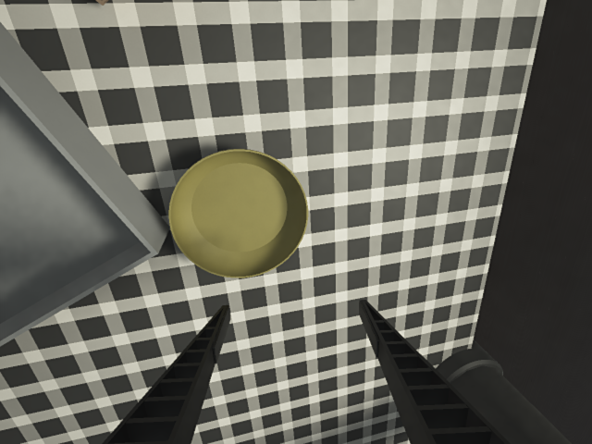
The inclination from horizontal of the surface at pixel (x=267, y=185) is 0 deg.
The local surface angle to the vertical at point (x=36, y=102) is 0 deg.
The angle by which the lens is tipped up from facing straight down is 25 deg.
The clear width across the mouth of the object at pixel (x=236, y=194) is 0.09 m.
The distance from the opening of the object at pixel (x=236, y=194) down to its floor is 0.02 m.
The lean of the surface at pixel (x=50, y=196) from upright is 90 deg.
